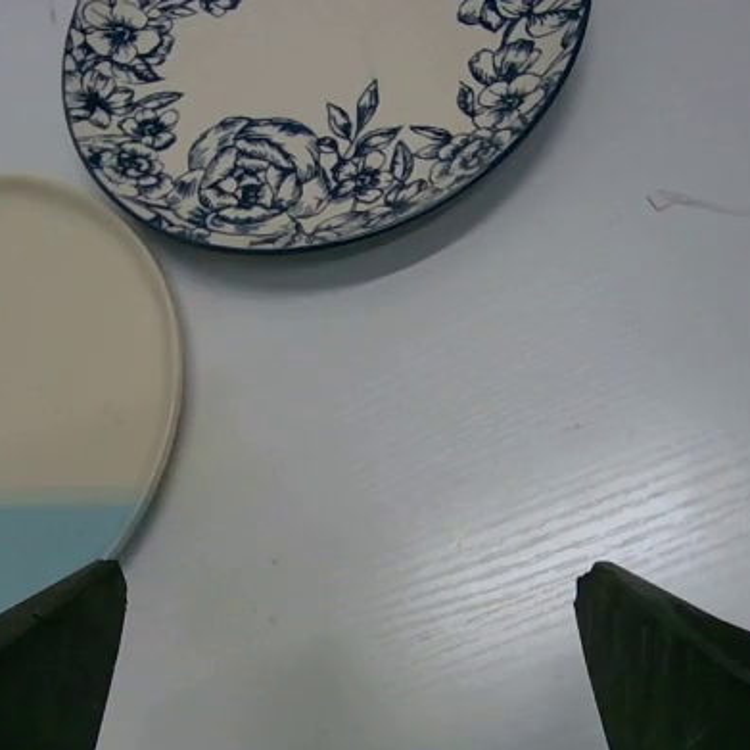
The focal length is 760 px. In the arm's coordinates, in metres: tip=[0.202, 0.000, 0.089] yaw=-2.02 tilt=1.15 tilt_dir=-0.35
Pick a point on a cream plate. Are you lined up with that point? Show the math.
Cream plate: pixel (257, 125)
Where the gripper would land if lowered vertically: (426, 623)
Error right in the picture ≈ -0.062 m
Error up in the picture ≈ 0.202 m
Picture right, in the arm's axes = (cos(yaw), sin(yaw)) = (cos(-2.02), sin(-2.02)) = (-0.434, -0.901)
Picture up, in the arm's axes = (-sin(yaw), cos(yaw)) = (0.901, -0.434)
Move = error right × picture right + error up × picture up = -0.062 × (-0.434, -0.901) + 0.202 × (0.901, -0.434) = (0.209, -0.032) m
Goal = tip + move = (0.202, 0.000) + (0.209, -0.032) = (0.411, -0.032) m
Length of the move = √(0.209² + (-0.032)²) = 0.211 m
Lined up (within 0.02 m)? 0.211 ≥ 0.02, so no
